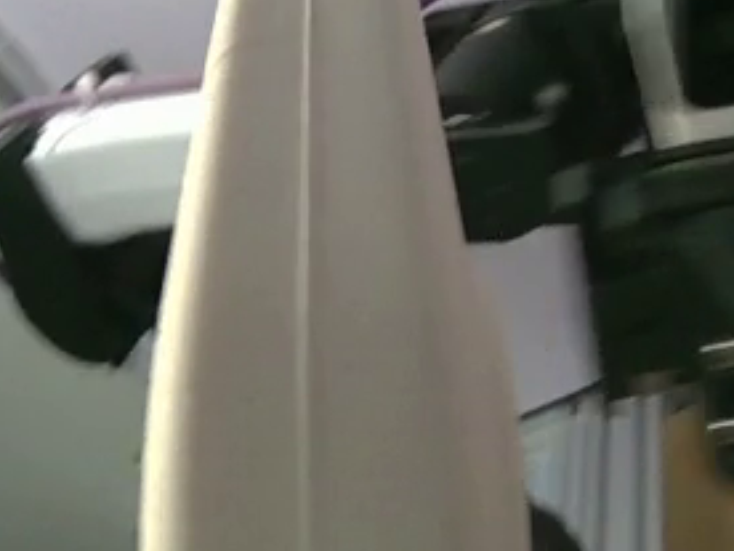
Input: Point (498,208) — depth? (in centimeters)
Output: 32.1
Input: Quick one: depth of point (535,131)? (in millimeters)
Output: 297
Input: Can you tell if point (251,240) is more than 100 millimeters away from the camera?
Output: no
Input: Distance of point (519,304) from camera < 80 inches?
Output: yes
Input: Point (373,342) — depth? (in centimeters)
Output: 5.9
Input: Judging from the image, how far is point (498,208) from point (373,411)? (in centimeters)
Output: 26.8
